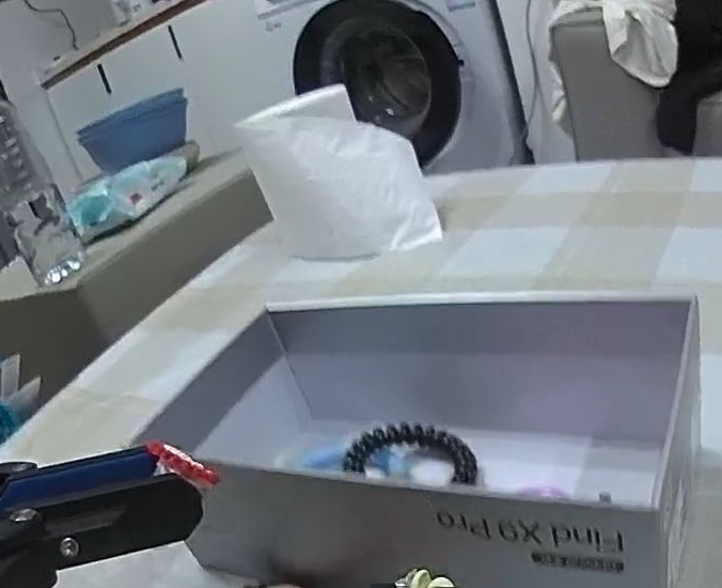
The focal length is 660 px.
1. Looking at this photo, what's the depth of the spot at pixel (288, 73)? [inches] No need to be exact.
It's about 65 in away.
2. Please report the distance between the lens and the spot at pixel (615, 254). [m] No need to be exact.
It's about 0.38 m away.
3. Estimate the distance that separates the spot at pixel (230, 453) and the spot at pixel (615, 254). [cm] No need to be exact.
Looks like 25 cm.
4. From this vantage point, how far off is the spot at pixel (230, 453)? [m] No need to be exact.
I'd say 0.26 m.
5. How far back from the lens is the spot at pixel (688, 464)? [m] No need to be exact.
Roughly 0.17 m from the viewpoint.
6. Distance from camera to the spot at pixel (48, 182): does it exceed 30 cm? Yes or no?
Yes.
